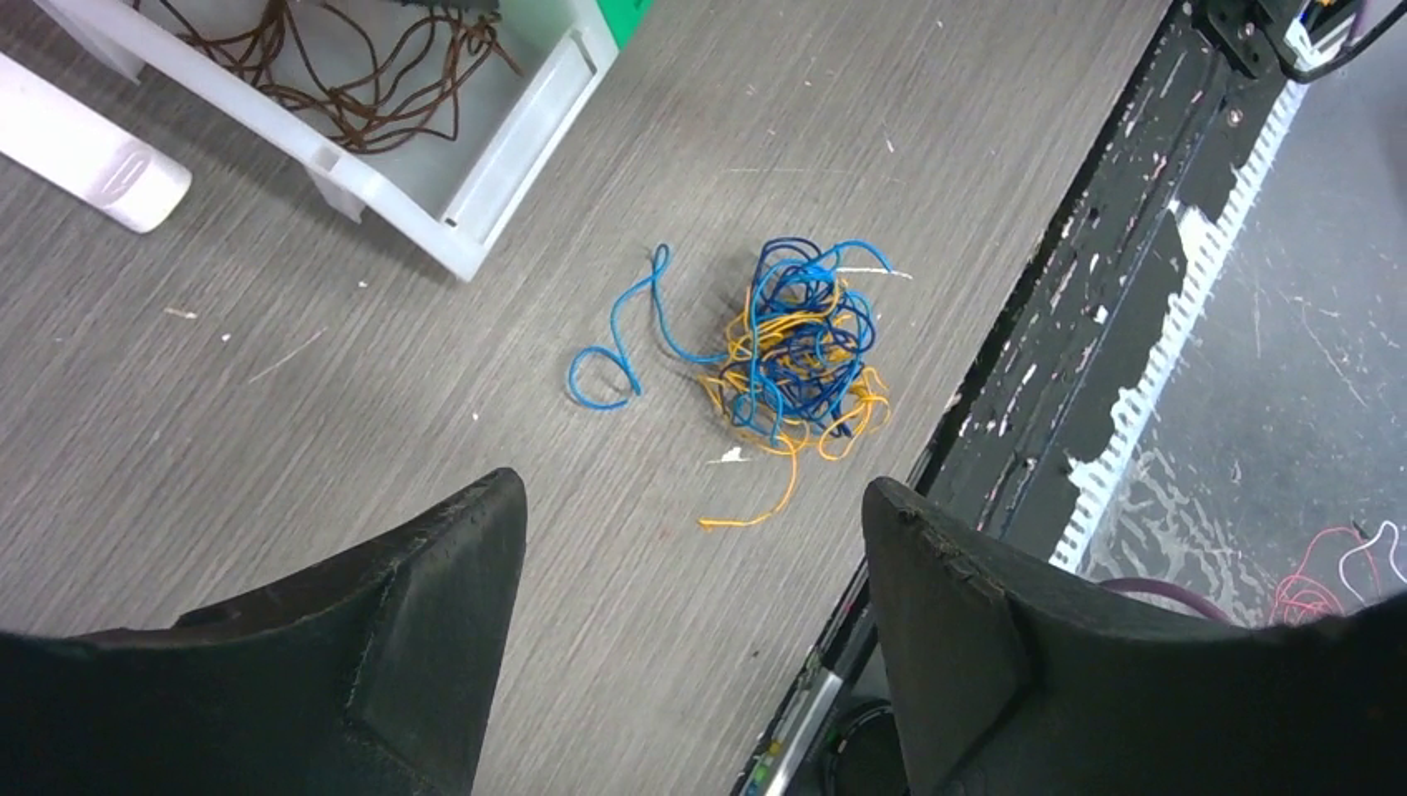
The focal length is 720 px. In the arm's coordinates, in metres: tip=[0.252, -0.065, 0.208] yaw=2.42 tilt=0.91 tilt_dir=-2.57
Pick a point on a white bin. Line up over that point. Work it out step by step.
White bin: at (442, 186)
Going straight down, the gripper lands at: (558, 435)
Offset right in the picture ~ -0.052 m
Offset up in the picture ~ 0.109 m
Picture right, in the arm's axes = (cos(yaw), sin(yaw)) = (cos(2.42), sin(2.42)) = (-0.751, 0.661)
Picture up, in the arm's axes = (-sin(yaw), cos(yaw)) = (-0.661, -0.751)
Move = offset right * picture right + offset up * picture up = -0.052 * (-0.751, 0.661) + 0.109 * (-0.661, -0.751) = (-0.033, -0.116) m
Goal = tip + move = (0.252, -0.065) + (-0.033, -0.116) = (0.219, -0.181) m
Distance to move = sqrt((-0.033)**2 + (-0.116)**2) = 0.121 m
Lined up to begin with (within 0.02 m)? 0.121 >= 0.02, so no
